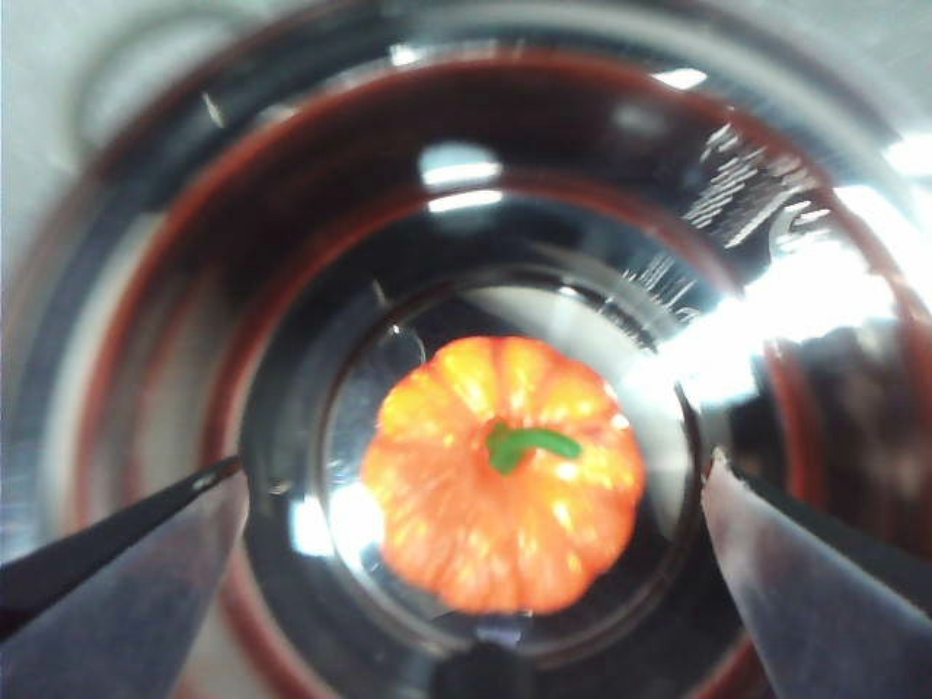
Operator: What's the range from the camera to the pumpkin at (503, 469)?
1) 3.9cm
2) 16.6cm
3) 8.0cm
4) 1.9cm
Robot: 2
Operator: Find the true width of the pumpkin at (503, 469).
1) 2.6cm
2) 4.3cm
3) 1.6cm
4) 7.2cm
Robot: 4
